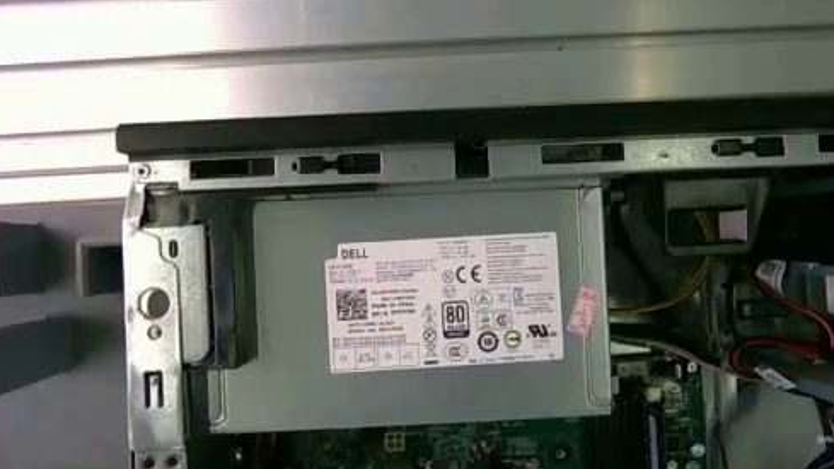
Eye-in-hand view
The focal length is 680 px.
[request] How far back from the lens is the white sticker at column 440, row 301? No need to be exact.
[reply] 22cm
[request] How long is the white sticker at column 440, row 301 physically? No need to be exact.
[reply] 8cm
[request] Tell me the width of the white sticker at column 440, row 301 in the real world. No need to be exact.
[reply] 4cm
